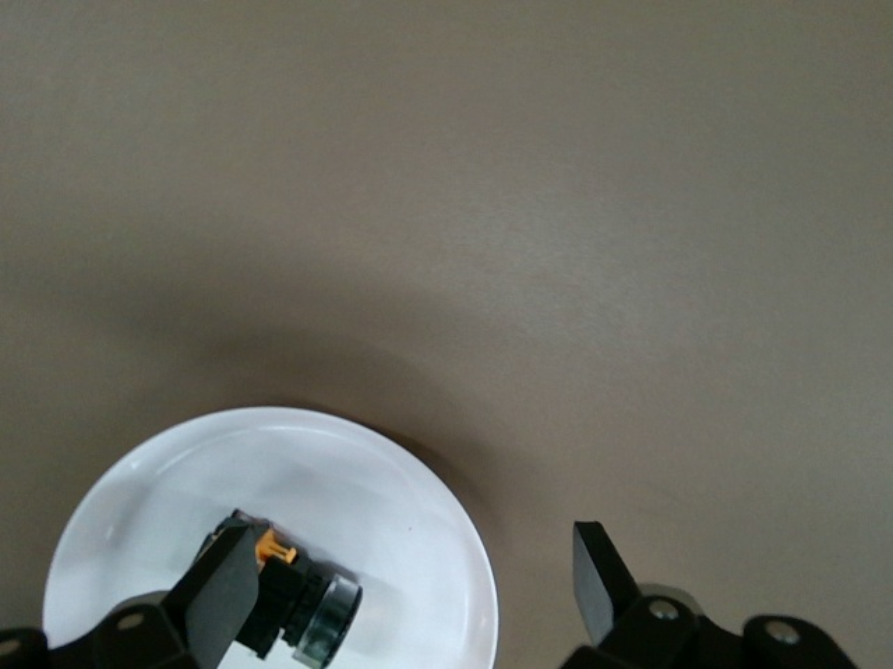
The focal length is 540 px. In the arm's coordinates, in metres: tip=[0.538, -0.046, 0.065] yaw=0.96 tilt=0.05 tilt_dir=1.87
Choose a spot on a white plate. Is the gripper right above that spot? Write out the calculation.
White plate: at (370, 512)
Going straight down, the gripper lands at: (417, 470)
Offset right in the image ≈ -0.021 m
Offset up in the image ≈ -0.022 m
Image right, in the arm's axes = (cos(yaw), sin(yaw)) = (cos(0.96), sin(0.96)) = (0.574, 0.819)
Image up, in the arm's axes = (-sin(yaw), cos(yaw)) = (-0.819, 0.574)
Move = offset right * image right + offset up * image up = -0.021 * (0.574, 0.819) + (-0.022) * (-0.819, 0.574) = (0.006, -0.030) m
Target = tip + move = (0.538, -0.046) + (0.006, -0.030) = (0.544, -0.076) m
Distance to move = sqrt(0.006^2 + (-0.030)^2) = 0.031 m
Lined up (within 0.02 m)? 0.031 >= 0.02, so no
